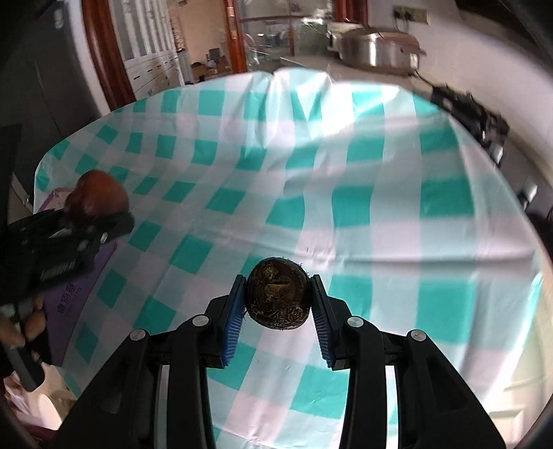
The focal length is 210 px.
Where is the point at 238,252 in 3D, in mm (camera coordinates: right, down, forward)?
(-55, 32, 292)

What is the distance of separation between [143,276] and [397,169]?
39.1cm

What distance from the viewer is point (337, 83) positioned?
0.292 m

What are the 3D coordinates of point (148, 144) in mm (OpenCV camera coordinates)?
(-331, -214, 436)

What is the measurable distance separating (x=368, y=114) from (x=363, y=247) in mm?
240

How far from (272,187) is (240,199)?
5.9 centimetres

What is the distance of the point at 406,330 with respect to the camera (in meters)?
0.165

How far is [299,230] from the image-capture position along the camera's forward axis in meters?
0.306

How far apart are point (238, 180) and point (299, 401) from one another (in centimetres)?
36.4

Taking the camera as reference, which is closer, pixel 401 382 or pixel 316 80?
pixel 401 382

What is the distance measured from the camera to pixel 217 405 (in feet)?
0.547

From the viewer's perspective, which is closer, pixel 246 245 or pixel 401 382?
pixel 401 382

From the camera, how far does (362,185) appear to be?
0.851 ft

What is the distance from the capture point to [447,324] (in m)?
0.126

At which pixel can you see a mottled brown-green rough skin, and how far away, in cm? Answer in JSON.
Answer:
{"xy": [277, 299], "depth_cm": 10.0}

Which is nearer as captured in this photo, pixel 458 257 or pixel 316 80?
pixel 458 257

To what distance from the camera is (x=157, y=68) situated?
1406mm

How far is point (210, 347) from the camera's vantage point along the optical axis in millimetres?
62
